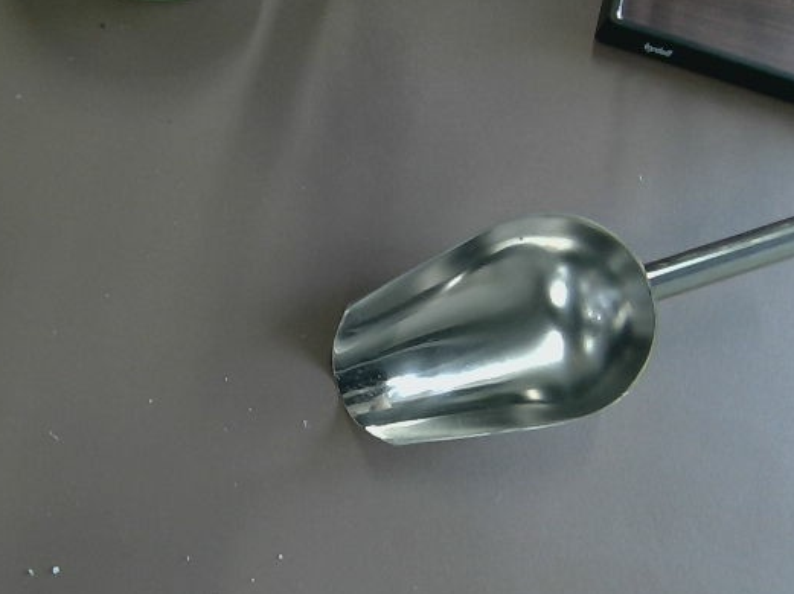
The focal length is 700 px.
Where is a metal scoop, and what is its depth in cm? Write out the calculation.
Location: (521, 328)
Edges: (560, 217), (586, 413)
Span in pixels = sqrt((586 - 560)^2 + (413 - 217)^2) = 198 px
Actual span ≈ 9.2 cm
Distance = focal length * actual span / span in pixels = 700 * 9.2 / 198 = 32.5 cm
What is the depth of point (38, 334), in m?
0.341
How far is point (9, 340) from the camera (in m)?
0.339
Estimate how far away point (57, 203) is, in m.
0.354
